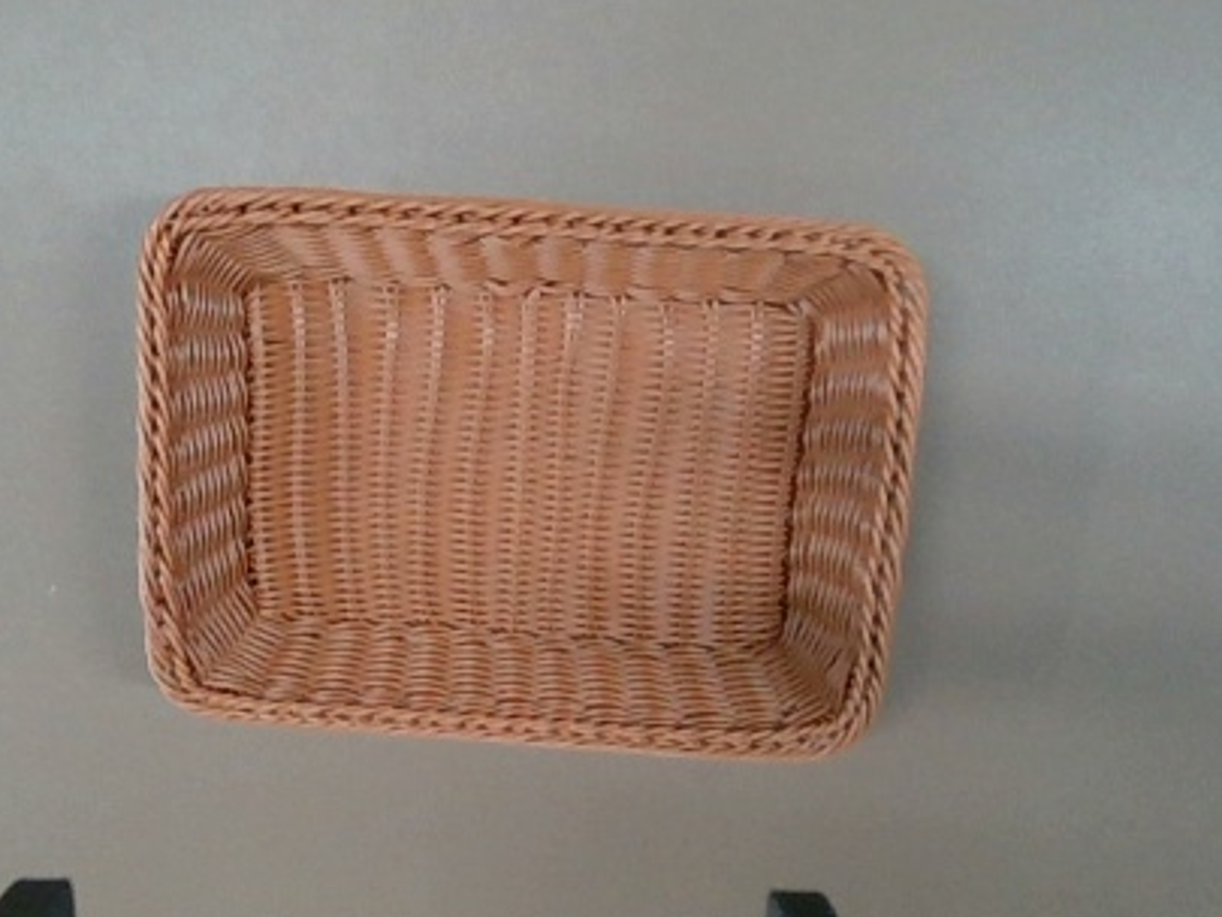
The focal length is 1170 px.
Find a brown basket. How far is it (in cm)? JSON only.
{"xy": [535, 472], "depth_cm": 58.5}
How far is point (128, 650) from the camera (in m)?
0.615
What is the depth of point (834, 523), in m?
0.554
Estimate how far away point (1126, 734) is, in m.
0.605
